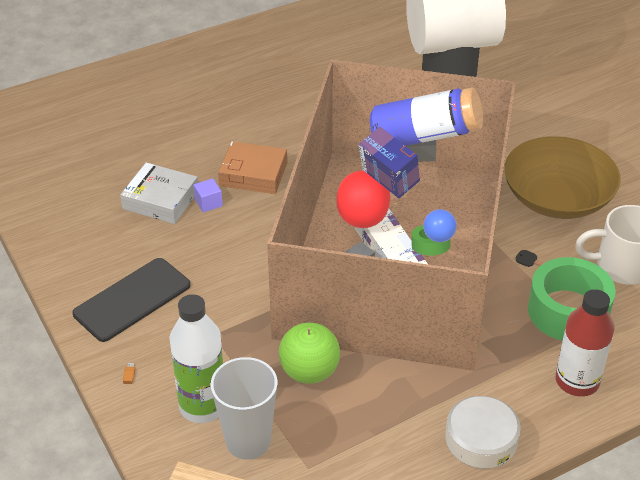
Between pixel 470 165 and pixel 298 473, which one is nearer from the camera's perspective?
pixel 298 473

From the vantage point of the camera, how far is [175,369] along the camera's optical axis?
1.353 meters

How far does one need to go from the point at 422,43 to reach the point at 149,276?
514 millimetres

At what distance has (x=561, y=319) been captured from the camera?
1.470 metres

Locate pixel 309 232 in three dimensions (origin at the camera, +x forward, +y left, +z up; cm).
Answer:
(163.5, 1.5, 1.0)

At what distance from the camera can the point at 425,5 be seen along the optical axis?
1647mm

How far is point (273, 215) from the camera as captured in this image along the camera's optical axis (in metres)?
1.665

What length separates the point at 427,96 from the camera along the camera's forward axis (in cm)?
154.2

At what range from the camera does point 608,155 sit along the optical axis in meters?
1.686

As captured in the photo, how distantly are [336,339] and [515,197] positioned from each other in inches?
16.29

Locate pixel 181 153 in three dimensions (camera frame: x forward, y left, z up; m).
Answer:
(1.764, 0.209, 0.130)

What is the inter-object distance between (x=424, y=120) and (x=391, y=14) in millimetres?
559

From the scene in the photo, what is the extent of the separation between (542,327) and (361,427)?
28.1cm

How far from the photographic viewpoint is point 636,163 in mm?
1747

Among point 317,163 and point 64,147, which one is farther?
point 64,147

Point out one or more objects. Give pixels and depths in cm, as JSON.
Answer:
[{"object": "ball", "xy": [440, 225], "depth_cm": 149.8}, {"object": "block", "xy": [208, 195], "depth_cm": 165.2}]

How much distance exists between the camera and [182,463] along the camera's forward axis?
1321mm

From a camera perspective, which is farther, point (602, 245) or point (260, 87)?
point (260, 87)
